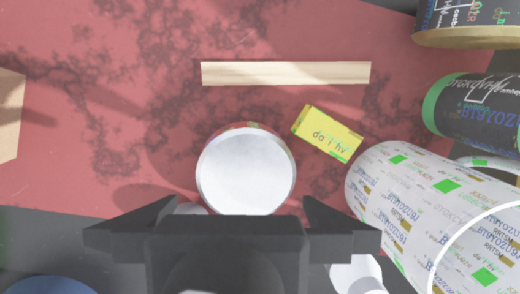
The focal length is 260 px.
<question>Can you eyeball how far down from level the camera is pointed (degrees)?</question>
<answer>72°</answer>
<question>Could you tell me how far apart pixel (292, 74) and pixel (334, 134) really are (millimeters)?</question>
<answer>64 millimeters</answer>
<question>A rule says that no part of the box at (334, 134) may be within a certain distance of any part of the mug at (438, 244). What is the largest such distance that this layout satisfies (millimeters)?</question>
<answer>17 millimeters</answer>
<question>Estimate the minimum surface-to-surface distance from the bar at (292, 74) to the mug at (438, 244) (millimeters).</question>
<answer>62 millimeters</answer>
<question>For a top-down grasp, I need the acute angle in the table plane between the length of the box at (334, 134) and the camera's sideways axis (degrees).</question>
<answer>31°</answer>
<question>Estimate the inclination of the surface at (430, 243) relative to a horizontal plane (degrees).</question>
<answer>90°</answer>
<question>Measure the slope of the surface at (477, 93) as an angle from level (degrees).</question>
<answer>90°</answer>
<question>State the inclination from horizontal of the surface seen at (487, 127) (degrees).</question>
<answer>90°</answer>
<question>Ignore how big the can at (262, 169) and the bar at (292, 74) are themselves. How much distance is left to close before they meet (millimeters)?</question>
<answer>32 millimeters</answer>
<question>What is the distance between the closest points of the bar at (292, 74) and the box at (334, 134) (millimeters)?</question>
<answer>17 millimeters</answer>
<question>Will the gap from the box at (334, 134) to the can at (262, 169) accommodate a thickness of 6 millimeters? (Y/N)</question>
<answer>Y</answer>
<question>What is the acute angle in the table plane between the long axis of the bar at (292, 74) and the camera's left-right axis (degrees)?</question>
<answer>0°</answer>
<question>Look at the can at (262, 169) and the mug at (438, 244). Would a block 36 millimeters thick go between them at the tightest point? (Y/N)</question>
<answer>Y</answer>
